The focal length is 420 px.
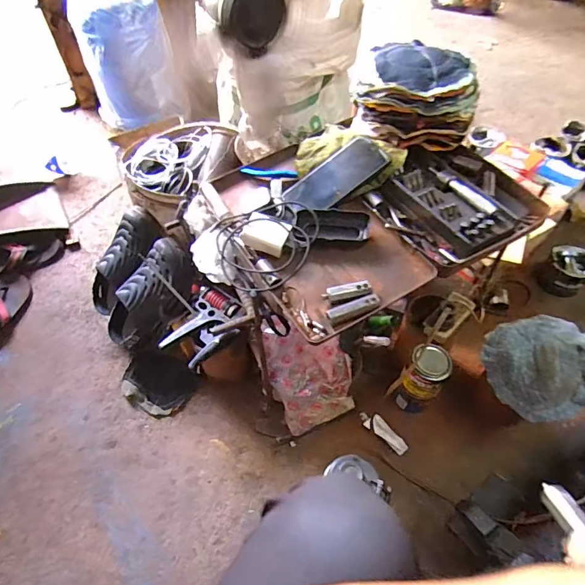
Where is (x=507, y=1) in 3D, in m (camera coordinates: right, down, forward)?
(0.923, -1.255, 1.906)

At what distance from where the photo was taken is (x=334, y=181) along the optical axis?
0.669m

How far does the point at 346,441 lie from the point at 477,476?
23.5 centimetres

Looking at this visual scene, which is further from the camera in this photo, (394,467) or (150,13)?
(150,13)

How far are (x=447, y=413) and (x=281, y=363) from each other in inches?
13.67

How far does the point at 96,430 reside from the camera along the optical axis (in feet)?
2.705

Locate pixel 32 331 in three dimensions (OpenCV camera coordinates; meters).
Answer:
(-0.618, 0.092, 0.962)

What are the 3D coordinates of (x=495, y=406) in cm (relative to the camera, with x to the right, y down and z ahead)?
(39.2, 22.4, 85.0)

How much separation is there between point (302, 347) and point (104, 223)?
0.737 m

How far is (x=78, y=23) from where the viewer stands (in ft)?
3.850

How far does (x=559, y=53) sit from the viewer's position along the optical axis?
1611 mm

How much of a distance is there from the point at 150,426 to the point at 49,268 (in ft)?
1.746

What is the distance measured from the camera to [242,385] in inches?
33.06

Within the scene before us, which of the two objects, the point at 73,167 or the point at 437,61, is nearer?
the point at 437,61

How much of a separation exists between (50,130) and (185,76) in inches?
19.70

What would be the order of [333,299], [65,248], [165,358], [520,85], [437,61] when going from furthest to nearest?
1. [520,85]
2. [65,248]
3. [165,358]
4. [437,61]
5. [333,299]

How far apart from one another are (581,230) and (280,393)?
35.96 inches

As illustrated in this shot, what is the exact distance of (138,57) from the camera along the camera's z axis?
1.208 meters

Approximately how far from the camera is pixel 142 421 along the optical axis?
83.4 centimetres

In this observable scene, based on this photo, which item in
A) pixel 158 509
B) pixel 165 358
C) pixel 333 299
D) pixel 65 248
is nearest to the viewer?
pixel 333 299

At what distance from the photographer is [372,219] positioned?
63.3 centimetres

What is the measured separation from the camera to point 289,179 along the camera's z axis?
0.697 meters

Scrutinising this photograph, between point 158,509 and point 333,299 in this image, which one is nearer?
point 333,299
